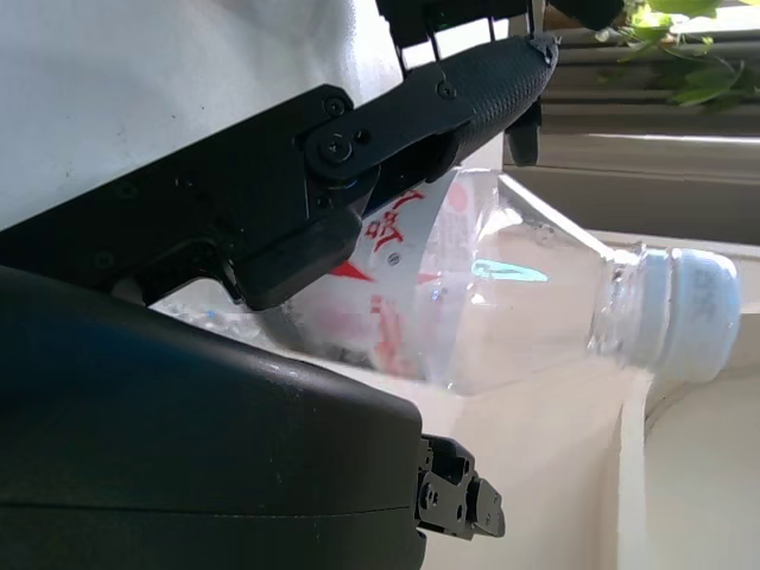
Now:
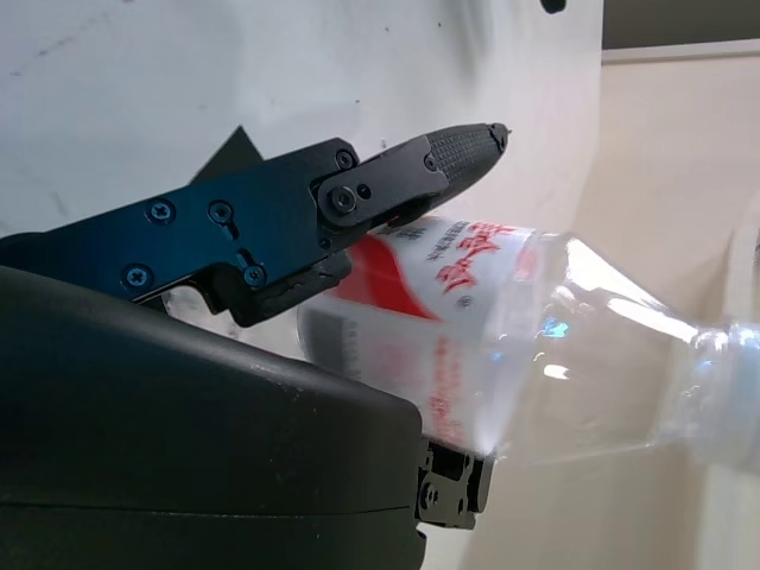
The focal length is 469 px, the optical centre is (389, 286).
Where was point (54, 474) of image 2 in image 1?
on the gripper
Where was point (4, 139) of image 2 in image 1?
out of view
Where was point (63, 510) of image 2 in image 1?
on the gripper
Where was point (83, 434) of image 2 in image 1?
on the gripper
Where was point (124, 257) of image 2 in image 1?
on the gripper
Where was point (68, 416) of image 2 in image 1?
on the gripper
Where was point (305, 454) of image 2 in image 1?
on the gripper
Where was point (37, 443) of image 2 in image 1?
on the gripper
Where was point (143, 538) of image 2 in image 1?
on the gripper
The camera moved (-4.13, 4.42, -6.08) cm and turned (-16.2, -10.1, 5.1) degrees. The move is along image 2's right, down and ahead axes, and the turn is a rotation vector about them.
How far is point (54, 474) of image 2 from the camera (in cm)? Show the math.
In image 1: it moves with the camera, so can't triangulate
Depth by eye: about 4.7 cm
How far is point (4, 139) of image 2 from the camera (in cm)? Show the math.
In image 1: out of view, so can't triangulate
Depth by eye: about 11.2 cm
